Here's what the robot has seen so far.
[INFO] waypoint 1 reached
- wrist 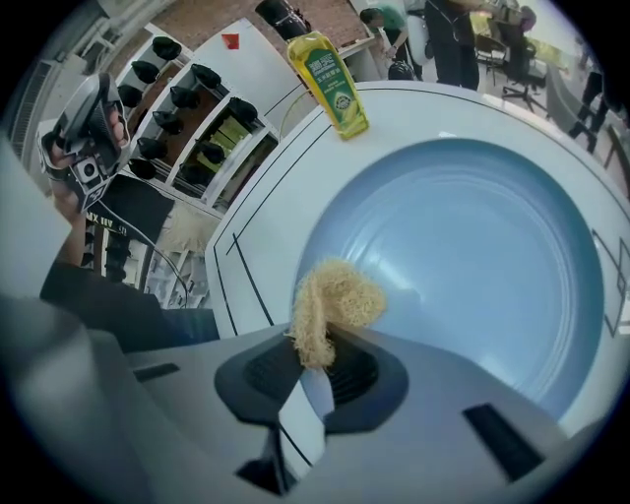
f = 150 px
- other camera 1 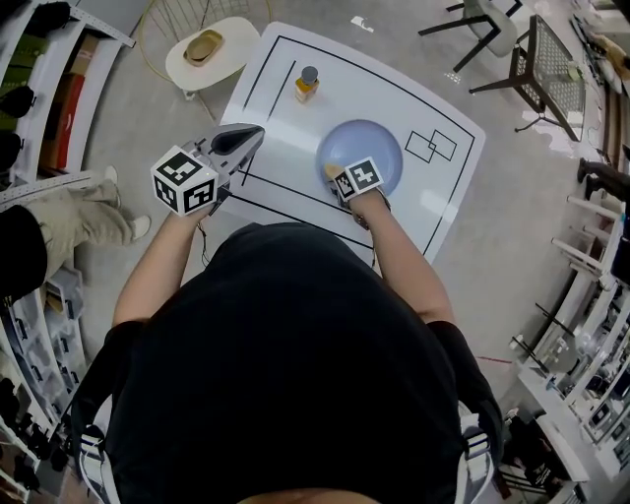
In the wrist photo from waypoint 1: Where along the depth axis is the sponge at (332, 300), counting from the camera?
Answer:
The sponge at (332, 300) appears at a camera distance of 10.9 centimeters.
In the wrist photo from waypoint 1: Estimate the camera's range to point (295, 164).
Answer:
The camera is separated from point (295, 164) by 24.4 centimeters.
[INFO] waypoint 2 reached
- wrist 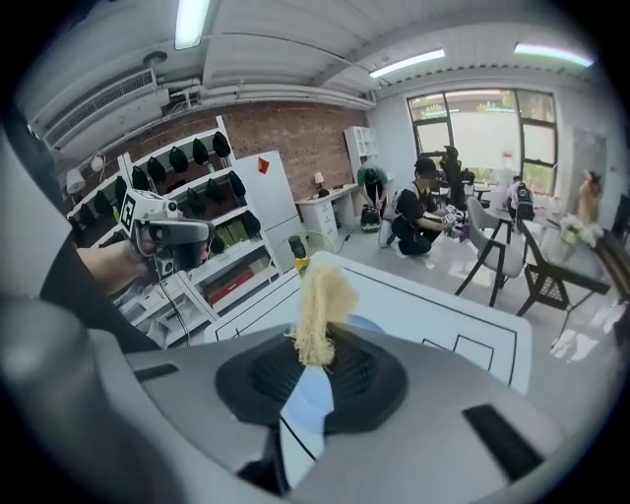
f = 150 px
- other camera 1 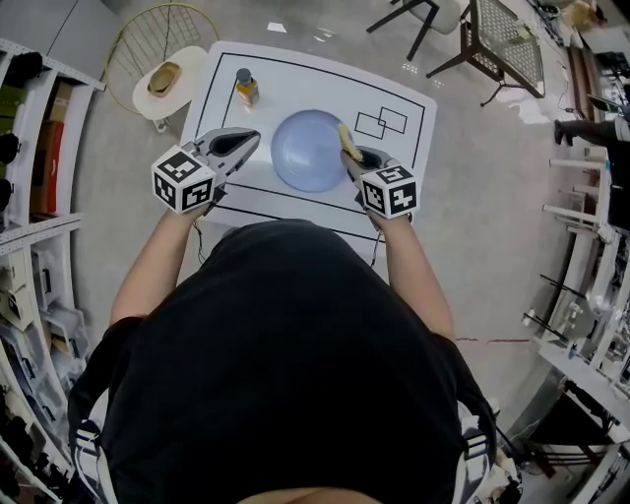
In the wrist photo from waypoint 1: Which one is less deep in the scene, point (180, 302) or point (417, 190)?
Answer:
Of point (180, 302) and point (417, 190), nearest the camera position is point (417, 190).
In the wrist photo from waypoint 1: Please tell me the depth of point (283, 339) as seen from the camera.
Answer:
From the lens, point (283, 339) is about 7.5 centimeters away.
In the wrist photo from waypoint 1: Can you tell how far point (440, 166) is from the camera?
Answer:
Relative to the camera, point (440, 166) sits at a depth of 9.8 centimeters.
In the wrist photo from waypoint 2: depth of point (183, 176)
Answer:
Point (183, 176) has a depth from the camera of 142.3 centimeters.
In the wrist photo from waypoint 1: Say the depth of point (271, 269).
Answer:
From the lens, point (271, 269) is about 19.3 centimeters away.
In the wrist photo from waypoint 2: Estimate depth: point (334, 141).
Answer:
Relative to the camera, point (334, 141) sits at a depth of 272.3 centimeters.
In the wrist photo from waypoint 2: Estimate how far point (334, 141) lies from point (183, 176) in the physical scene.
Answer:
A string stretched from point (183, 176) to point (334, 141) would measure 282.3 centimeters.
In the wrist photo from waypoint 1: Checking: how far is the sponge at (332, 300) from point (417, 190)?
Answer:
The Euclidean distance from the sponge at (332, 300) to point (417, 190) measures 12.0 centimeters.
